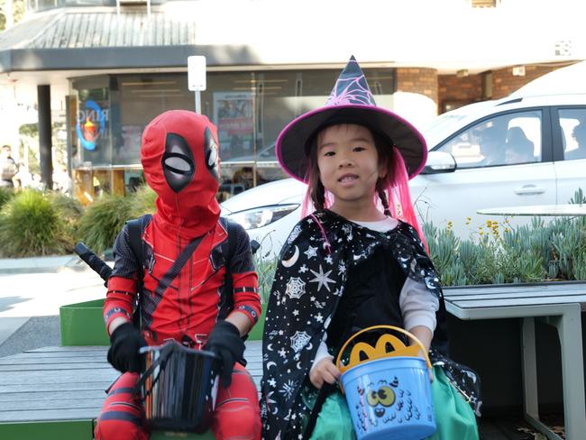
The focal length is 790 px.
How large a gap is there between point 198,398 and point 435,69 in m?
14.8

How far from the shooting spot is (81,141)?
16.5m

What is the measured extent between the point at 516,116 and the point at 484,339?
439cm

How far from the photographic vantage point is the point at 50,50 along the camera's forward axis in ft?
48.6

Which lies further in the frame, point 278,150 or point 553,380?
point 553,380

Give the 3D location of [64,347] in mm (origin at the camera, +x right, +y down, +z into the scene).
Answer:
(-1150, 642, 3961)

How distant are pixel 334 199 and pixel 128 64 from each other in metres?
12.6

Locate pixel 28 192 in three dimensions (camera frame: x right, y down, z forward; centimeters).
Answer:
(-456, -47, 1357)

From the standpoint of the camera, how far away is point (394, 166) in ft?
10.2

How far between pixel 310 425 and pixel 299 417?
0.15ft

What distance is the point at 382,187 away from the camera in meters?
3.13

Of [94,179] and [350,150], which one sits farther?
[94,179]

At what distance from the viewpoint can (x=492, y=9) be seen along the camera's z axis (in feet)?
52.4

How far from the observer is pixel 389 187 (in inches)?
123

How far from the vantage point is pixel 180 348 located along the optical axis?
8.03 ft

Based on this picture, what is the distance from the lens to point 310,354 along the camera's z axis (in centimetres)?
263

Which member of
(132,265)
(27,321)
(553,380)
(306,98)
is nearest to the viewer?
(132,265)

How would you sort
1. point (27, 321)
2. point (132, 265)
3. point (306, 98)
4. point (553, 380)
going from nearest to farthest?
point (132, 265), point (553, 380), point (27, 321), point (306, 98)

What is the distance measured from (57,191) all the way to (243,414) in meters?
12.9

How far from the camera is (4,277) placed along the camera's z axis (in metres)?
11.2

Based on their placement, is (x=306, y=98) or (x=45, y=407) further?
(x=306, y=98)

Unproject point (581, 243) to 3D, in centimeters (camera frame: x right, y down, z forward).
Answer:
(172, 14, 470)

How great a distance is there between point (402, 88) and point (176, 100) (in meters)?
4.62
